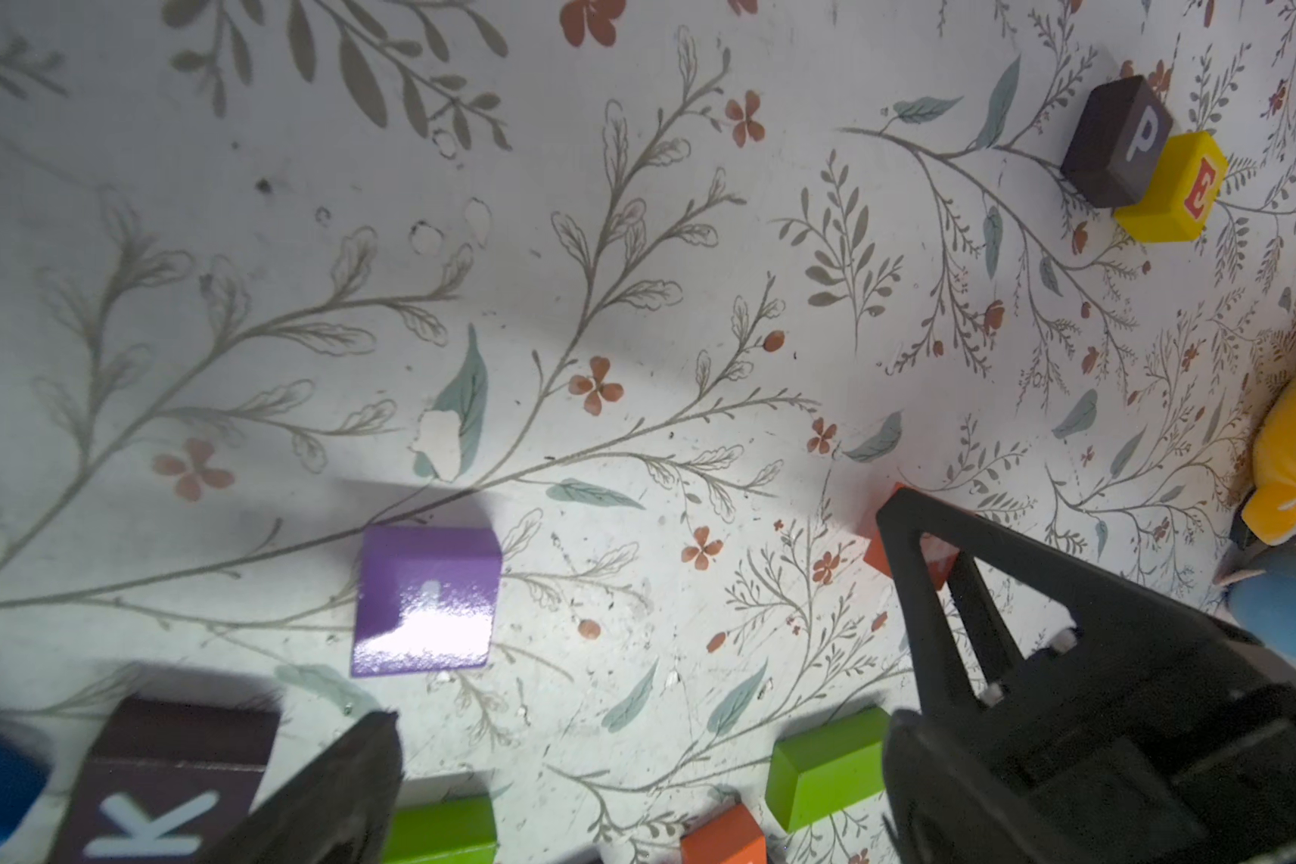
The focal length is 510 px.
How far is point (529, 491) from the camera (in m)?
0.134
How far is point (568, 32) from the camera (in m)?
0.110
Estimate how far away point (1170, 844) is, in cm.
9.4
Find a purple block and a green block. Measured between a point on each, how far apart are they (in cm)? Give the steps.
Purple block: at (429, 569), depth ≈ 11.3 cm
Green block: at (828, 761), depth ≈ 19.9 cm
Gap across the image ≈ 14.8 cm
Depth gap = 19.9 - 11.3 = 8.6 cm
Total distance = √(gap across the image² + depth gap²) = √(14.8² + 8.6²) = 17.1 cm
